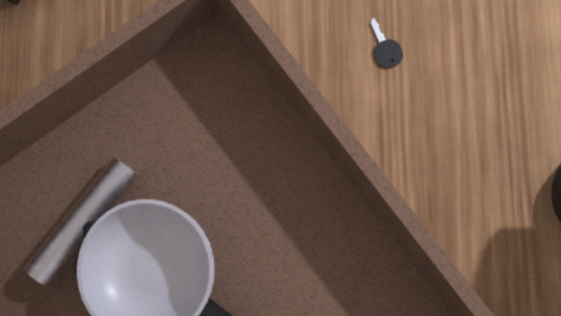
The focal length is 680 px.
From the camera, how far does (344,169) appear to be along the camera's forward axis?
559 mm

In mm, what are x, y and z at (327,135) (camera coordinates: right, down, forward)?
(36, -18, 528)

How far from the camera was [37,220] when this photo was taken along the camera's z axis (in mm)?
560

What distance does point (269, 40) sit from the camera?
1.683ft

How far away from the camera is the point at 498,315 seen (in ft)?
1.861

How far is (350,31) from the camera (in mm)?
594

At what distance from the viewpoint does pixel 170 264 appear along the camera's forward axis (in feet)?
1.720

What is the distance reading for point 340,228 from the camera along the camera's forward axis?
56.8cm

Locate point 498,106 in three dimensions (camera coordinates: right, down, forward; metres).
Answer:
(0.190, -0.045, 0.591)

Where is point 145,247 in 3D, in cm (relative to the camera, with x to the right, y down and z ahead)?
(-10.3, 6.8, 52.8)

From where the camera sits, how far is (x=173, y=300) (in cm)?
52.1

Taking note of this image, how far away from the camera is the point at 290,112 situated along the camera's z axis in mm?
580
